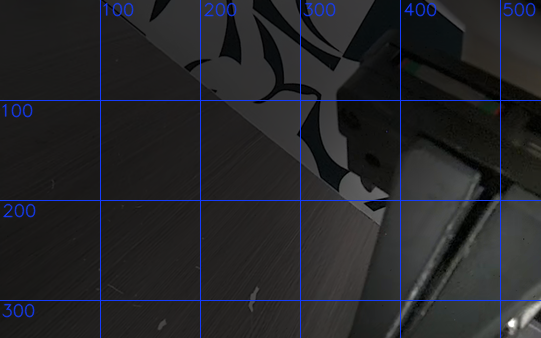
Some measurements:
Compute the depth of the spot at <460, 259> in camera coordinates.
Approximately 9.4 centimetres
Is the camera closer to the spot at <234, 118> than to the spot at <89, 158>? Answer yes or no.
No
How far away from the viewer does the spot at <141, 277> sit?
Approximately 48.5 centimetres
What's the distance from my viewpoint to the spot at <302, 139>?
Approximately 82.3 centimetres
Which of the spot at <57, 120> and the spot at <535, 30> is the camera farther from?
The spot at <57, 120>
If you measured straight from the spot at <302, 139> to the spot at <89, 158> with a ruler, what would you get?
Approximately 37.3 centimetres
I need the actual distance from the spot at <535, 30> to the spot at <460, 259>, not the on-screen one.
Approximately 4.9 centimetres
